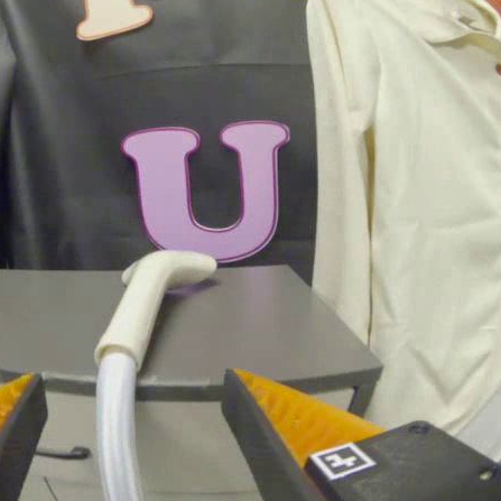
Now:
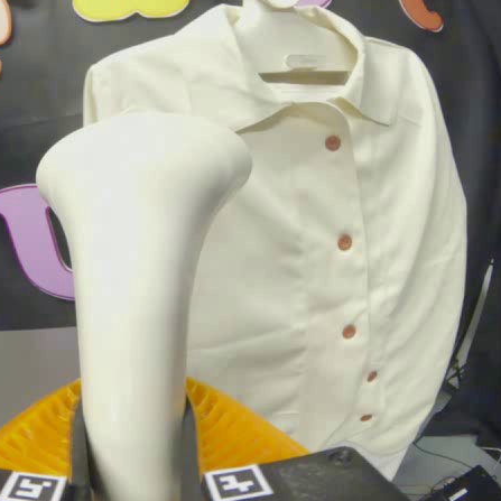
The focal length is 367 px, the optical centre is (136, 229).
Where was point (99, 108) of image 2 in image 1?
[335, 9]
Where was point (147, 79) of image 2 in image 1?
out of view
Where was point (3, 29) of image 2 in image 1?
out of view
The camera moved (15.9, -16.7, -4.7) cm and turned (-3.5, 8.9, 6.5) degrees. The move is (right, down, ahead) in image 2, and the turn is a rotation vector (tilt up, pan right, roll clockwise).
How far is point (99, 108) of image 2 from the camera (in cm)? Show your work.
In image 1: (335, 9)
Lens distortion: too large to triangulate
Depth ≈ 31.8 cm
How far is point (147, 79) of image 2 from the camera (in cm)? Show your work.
In image 1: out of view, so can't triangulate
Depth ≈ 29.8 cm
